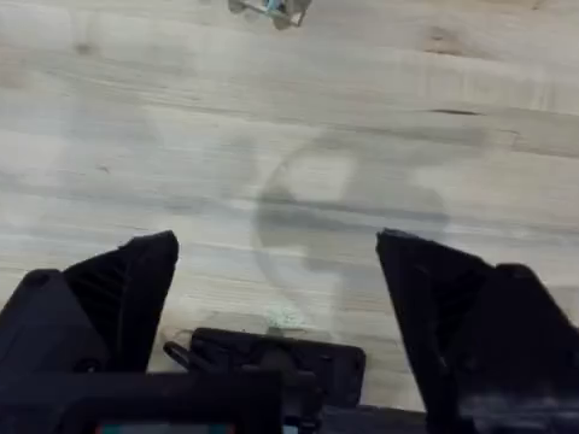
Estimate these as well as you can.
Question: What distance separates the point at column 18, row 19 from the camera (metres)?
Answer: 0.459 m.

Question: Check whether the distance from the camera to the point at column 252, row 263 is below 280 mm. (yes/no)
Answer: No.

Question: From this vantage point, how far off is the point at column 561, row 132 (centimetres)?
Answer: 48.1 cm.

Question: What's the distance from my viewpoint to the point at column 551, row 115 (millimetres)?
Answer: 479 mm.

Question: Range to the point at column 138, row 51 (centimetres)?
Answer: 46.5 cm.

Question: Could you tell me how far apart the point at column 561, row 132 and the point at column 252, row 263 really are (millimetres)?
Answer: 363 mm.

